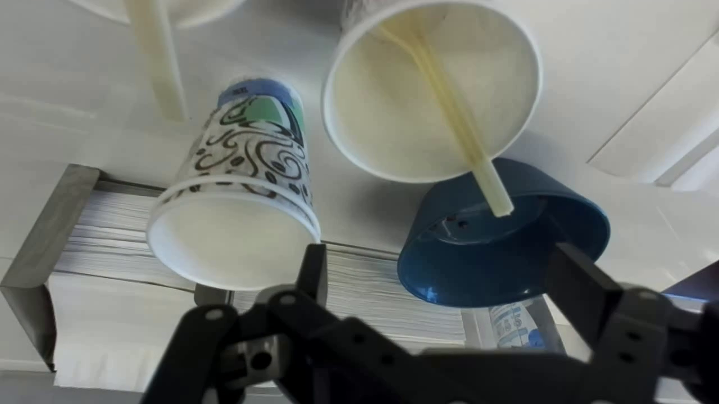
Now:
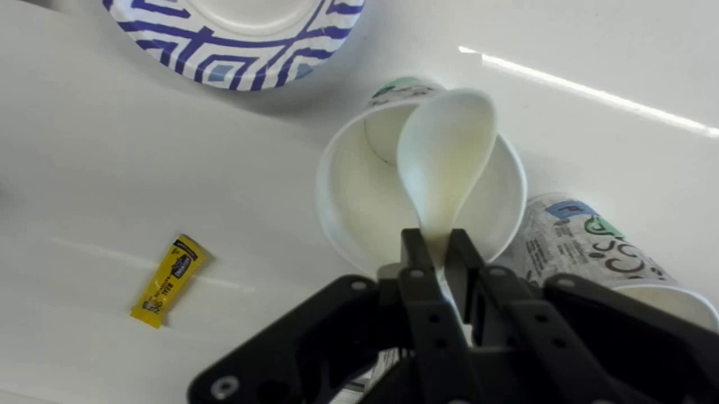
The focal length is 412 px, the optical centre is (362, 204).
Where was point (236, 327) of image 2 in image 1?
[42, 135]
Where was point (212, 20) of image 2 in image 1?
out of view
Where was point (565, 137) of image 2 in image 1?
out of view
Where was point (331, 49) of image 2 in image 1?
out of view
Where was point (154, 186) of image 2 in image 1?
out of view
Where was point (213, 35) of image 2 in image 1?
out of view
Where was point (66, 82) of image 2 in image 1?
out of view
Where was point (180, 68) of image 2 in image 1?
out of view
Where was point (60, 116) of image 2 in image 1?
out of view
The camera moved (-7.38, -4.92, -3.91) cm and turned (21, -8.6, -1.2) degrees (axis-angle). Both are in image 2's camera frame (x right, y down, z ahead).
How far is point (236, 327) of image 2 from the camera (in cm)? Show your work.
In image 1: (42, 135)
Lens distortion: small
With the camera's turn undone = (42, 135) rotated by (-21, 8.6, 1.2) degrees = (130, 282)
Disparity in x = 130 - 236 = -106 px
Pixels from centre = 130 - 362 = -232 px
Depth = (focal length × move right - pixels from centre × move ahead) / disparity = (412 × (-7.38) - (-232) × (-3.91)) / (-106) = (-3040.56 - 907.12) / (-106) = -3947.68 / (-106) = 37.2 cm
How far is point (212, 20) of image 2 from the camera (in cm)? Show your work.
In image 1: out of view, so can't triangulate
Depth ≈ 24.4 cm
